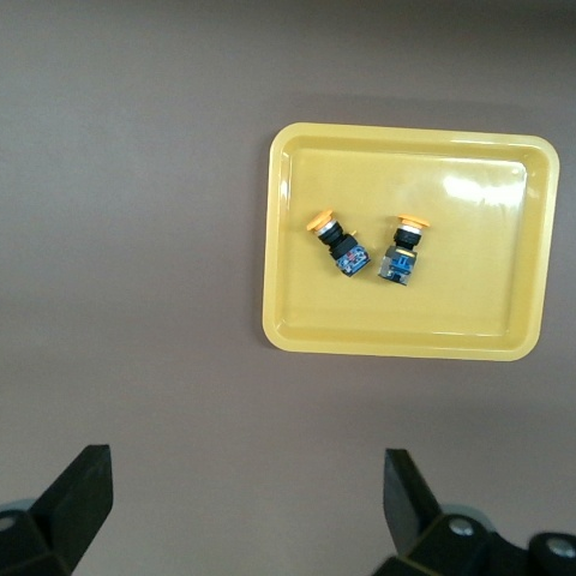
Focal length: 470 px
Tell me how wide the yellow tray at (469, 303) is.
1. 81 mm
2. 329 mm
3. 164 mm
2
